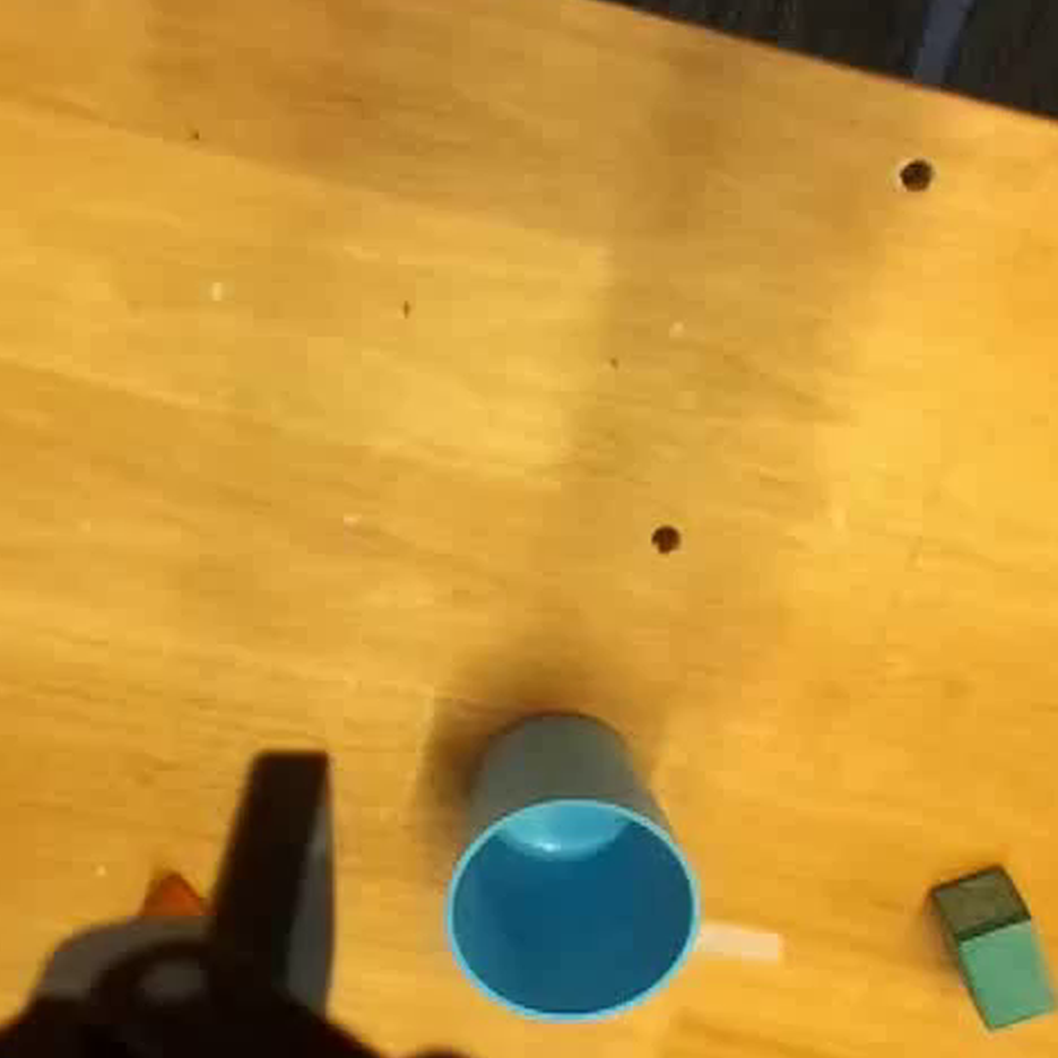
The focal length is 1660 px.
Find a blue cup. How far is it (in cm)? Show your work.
Location: (570, 912)
Opposite edges: (489, 746), (622, 1013)
Size in pixels = sqrt((622 - 489)^2 + (1013 - 746)^2) = 298 px
True size: about 9.9 cm
Distance = focal length * true size / size in pixels = 1660 * 9.9 / 298 = 55.1 cm
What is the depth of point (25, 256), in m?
0.514
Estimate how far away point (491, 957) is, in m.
0.548
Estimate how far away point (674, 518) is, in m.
0.544
